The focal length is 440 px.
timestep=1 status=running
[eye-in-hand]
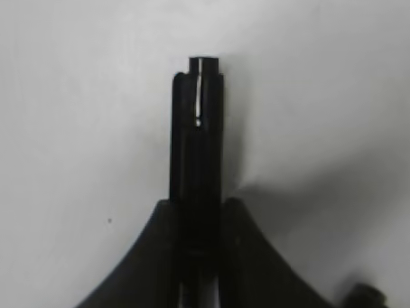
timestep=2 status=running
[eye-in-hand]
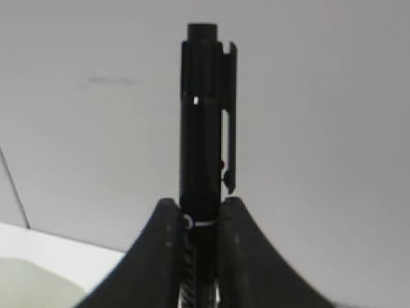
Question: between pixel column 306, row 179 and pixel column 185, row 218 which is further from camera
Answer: Pixel column 306, row 179.

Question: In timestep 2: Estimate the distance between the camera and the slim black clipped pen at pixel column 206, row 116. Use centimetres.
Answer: 11.1 centimetres.

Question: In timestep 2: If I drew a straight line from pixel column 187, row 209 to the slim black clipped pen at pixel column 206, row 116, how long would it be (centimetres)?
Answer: 2.4 centimetres.

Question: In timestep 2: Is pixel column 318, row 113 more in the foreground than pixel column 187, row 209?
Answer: Nope.

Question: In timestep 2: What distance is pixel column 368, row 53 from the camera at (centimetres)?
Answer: 25.6 centimetres.

